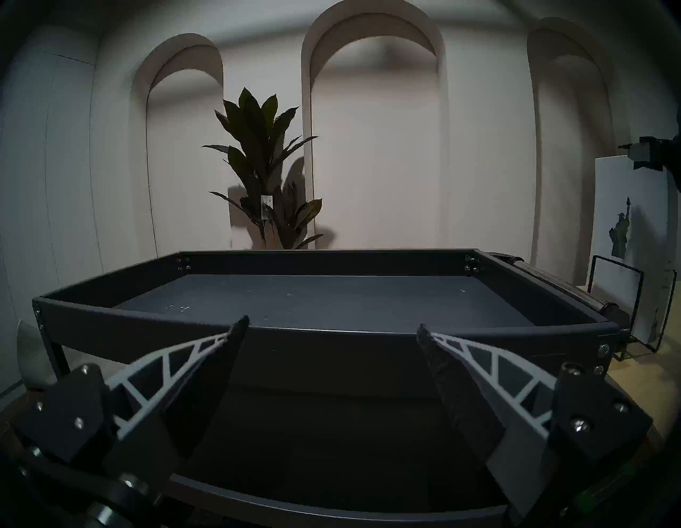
nearer the camera, the spot at <103, 89> or the spot at <547, 80> ... The spot at <547, 80>
distance from camera to the spot at <279, 67> ... 1.34 m
depth reading for the spot at <139, 329> ... 0.22 m
sensor-to-spot at <439, 130> distance ... 1.46 m
sensor-to-spot at <443, 211> distance ... 1.48 m
direct distance the spot at <279, 67>–the spot at <439, 130> ... 0.99 m
the spot at <419, 213> depth (from camera) ... 1.58 m
